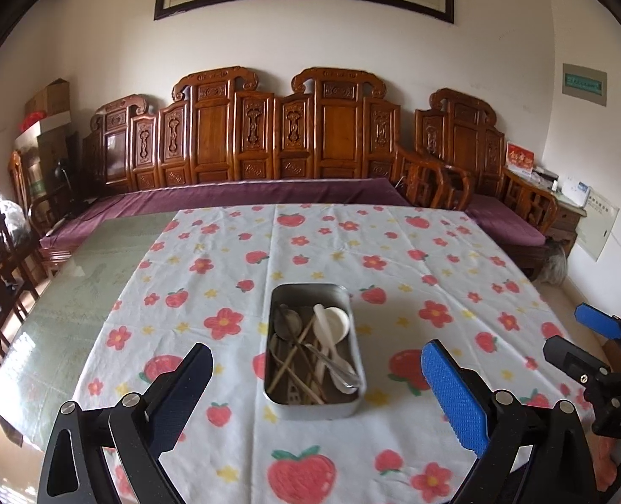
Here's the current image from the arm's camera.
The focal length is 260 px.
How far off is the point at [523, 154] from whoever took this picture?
51.2 in
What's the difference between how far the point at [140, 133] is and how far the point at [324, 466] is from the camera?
40.0 in
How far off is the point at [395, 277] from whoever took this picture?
20.8 in
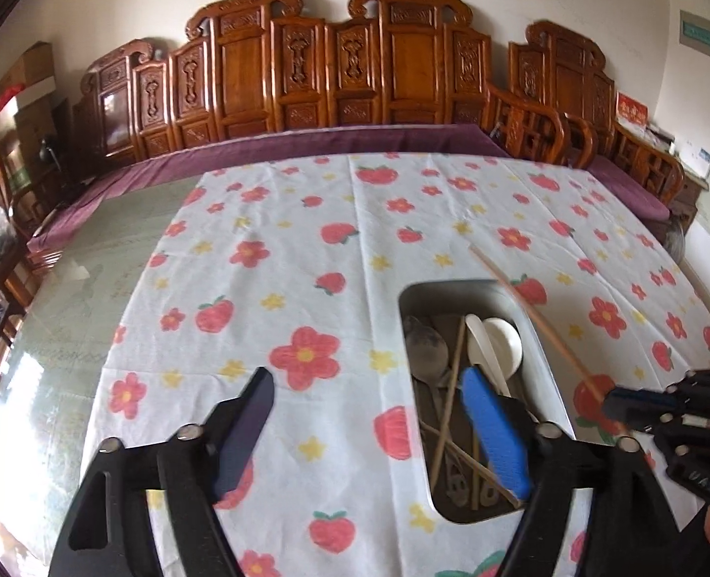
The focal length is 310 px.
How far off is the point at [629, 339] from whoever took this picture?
10.8 in
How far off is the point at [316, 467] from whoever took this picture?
8.5 in
